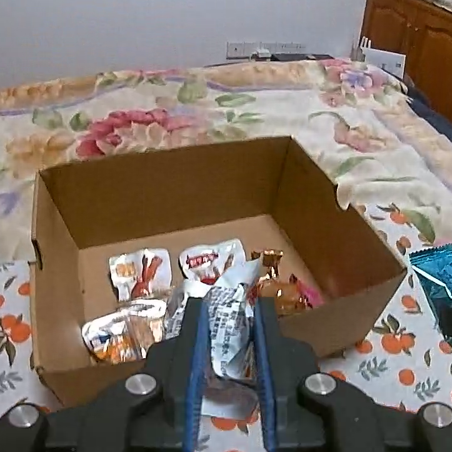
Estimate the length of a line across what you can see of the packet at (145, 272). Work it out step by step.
Real size: about 6.9 cm
Edge pixels: (111, 279), (170, 268)
Size in the image = sqrt((170 - 111)^2 + (279 - 268)^2) = 60 px
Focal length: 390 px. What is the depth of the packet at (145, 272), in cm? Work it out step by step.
Distance = focal length * real size / size in the image = 390 * 6.9 / 60 = 44.9 cm
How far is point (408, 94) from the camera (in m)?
1.060
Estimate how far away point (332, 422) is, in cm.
6.7
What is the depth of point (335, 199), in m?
0.405
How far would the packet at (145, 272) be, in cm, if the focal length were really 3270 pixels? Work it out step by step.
Distance = focal length * real size / size in the image = 3270 * 6.9 / 60 = 376.1 cm
